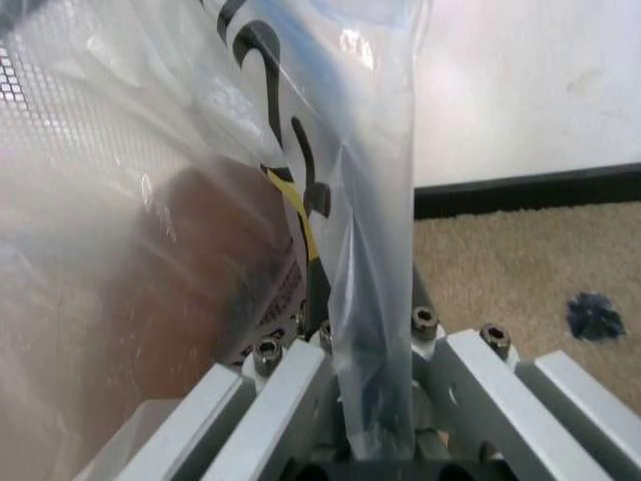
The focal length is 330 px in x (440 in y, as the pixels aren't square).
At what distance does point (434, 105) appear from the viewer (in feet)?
1.320

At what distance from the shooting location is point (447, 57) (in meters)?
0.365

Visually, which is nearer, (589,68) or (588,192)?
(589,68)

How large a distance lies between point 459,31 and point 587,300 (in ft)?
0.983

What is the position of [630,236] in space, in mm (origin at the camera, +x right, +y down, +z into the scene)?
(425, -6, 434)

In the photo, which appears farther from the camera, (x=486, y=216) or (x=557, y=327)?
(x=486, y=216)

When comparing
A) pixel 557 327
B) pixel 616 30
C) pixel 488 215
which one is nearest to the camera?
pixel 616 30

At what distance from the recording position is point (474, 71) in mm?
372

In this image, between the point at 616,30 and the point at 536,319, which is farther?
the point at 536,319

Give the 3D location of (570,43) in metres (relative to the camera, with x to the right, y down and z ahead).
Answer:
(0.275, -0.162, 0.347)

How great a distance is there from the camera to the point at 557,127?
40.8 cm

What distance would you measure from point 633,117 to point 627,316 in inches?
7.18

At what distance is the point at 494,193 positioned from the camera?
0.473 metres

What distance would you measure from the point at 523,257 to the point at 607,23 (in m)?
0.221

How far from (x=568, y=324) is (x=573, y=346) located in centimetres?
2.2

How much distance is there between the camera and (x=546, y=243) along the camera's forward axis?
45.4cm

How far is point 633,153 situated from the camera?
424 mm

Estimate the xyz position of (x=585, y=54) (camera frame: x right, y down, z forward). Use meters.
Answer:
(0.296, -0.156, 0.352)

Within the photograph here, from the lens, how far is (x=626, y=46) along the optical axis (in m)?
0.346

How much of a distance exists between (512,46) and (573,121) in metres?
0.127

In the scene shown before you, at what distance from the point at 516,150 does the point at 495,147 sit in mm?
29

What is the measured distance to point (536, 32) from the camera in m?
0.342

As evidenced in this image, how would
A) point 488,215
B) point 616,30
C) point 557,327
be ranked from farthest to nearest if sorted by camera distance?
point 488,215
point 557,327
point 616,30
